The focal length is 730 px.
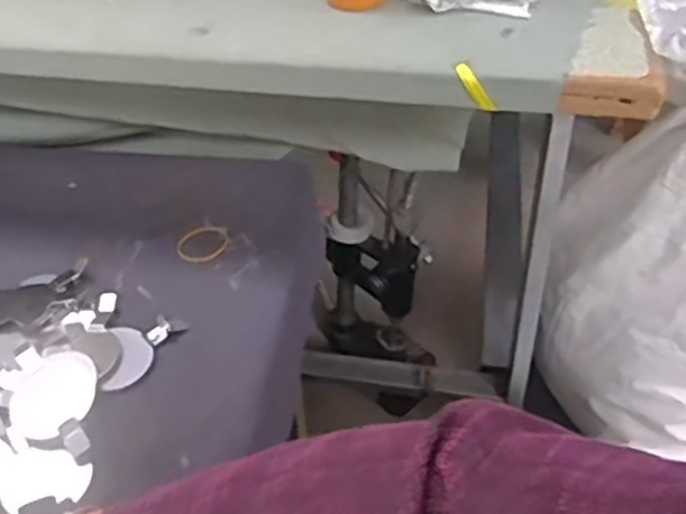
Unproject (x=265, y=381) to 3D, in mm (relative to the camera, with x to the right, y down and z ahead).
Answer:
(-57, 89, 541)

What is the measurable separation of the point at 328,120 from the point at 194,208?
0.527 ft

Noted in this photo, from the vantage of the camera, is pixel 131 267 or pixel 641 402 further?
pixel 641 402

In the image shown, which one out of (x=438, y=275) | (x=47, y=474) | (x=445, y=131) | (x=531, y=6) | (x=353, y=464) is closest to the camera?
(x=353, y=464)

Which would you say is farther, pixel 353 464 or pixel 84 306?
pixel 84 306

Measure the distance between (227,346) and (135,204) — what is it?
0.20m

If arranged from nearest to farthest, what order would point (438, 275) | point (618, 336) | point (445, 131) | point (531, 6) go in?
1. point (531, 6)
2. point (445, 131)
3. point (618, 336)
4. point (438, 275)

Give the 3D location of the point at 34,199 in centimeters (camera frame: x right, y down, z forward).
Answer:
(-29.7, -5.6, 69.0)

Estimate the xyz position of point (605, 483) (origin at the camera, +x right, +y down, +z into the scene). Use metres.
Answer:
(0.089, 0.076, 0.261)

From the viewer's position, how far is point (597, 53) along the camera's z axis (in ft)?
1.66

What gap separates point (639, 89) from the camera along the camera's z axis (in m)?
0.48

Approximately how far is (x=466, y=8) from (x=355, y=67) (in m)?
0.12

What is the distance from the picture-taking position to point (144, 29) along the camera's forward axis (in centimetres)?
55.2

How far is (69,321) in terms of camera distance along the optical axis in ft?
1.84

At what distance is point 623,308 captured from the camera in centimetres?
86.3

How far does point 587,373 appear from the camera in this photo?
0.92 meters

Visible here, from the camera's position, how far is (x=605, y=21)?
0.55 metres

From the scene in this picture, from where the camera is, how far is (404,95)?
0.51 metres

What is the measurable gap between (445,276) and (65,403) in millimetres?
948

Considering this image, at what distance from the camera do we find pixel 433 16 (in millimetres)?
561

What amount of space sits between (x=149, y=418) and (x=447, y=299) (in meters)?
0.94

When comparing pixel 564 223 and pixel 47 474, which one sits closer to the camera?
pixel 47 474

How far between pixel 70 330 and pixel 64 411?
75 mm
